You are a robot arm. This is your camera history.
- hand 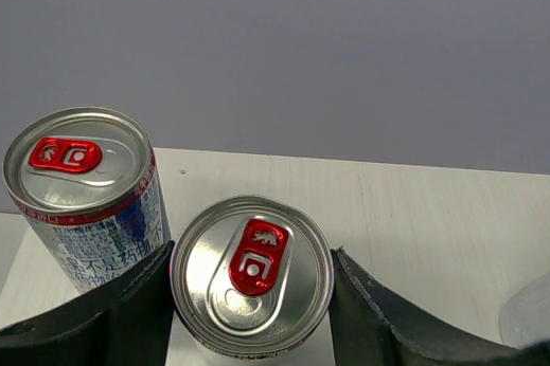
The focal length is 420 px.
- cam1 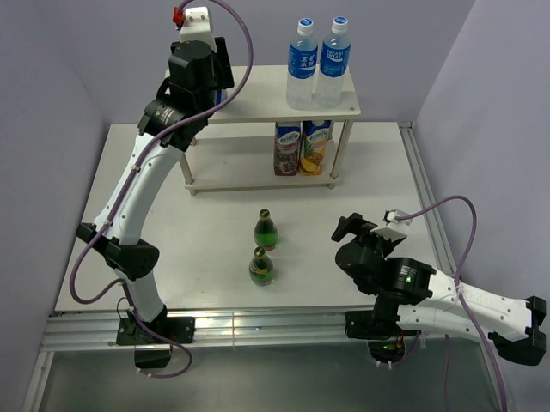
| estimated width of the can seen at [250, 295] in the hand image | 0.051 m |
